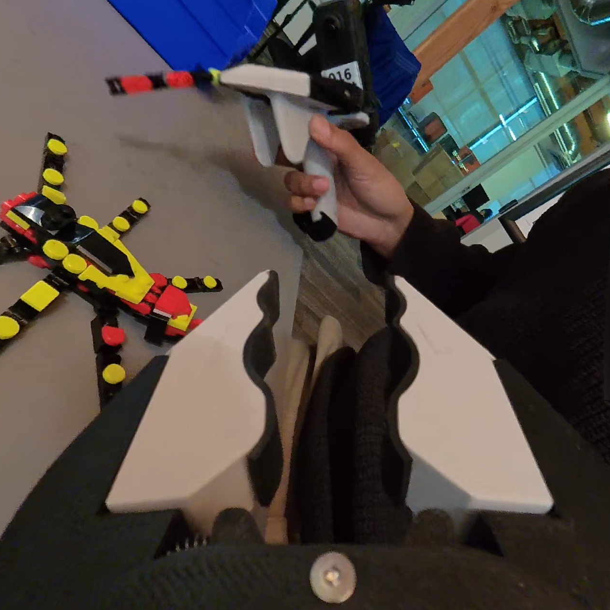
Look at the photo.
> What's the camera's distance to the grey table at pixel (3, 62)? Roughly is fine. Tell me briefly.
23 cm.
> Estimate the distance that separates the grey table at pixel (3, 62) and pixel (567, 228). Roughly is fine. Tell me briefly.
The distance is about 38 cm.
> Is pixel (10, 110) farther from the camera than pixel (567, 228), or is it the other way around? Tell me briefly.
Looks like pixel (567, 228).
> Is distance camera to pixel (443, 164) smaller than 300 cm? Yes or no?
no
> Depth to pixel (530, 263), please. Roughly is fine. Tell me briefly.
That's 31 cm.
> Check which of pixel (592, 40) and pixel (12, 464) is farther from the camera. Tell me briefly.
It would be pixel (592, 40).
